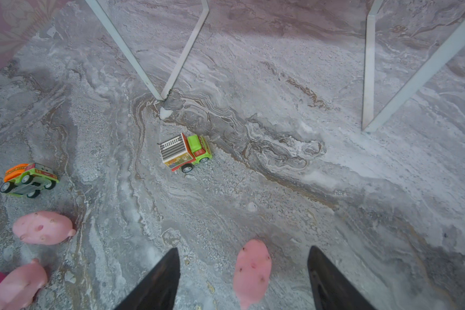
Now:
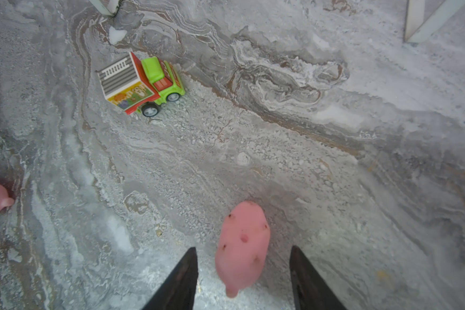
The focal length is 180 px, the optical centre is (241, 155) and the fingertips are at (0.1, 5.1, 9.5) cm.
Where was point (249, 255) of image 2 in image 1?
[257, 277]
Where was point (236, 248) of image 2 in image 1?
[248, 272]
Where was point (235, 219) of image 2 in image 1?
[247, 251]
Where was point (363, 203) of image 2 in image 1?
[339, 244]
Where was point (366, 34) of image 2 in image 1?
[336, 123]
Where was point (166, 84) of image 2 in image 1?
[201, 152]
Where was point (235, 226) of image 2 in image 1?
[247, 255]
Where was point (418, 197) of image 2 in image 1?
[378, 241]
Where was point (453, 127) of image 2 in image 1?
[399, 191]
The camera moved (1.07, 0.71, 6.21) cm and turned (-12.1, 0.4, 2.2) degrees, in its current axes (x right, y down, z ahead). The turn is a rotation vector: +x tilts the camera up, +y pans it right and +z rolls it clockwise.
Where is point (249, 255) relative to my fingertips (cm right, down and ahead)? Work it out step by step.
Match in image 1: (257, 277)
Lens distortion: small, but non-square pixels can throw off triangulation
Depth ≈ 9.8 cm
Right of the camera ≈ 0.4 cm
Down from the camera ≈ 5.0 cm
From the fingertips = (right, down, depth) - fingertips = (0.4, 5.0, 9.8) - (0.1, 5.1, 9.5) = (0.3, -0.1, 0.3) cm
Between the fingers? yes
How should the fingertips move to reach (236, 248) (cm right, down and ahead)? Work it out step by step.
Match in image 1: (248, 272)
Lens distortion: small, but non-square pixels can throw off triangulation
Depth ≈ 9.8 cm
Right of the camera ≈ -0.3 cm
Down from the camera ≈ 4.7 cm
From the fingertips = (right, down, depth) - fingertips = (-0.3, 4.7, 9.8) - (0.1, 5.1, 9.5) = (-0.4, -0.4, 0.3) cm
Between the fingers? yes
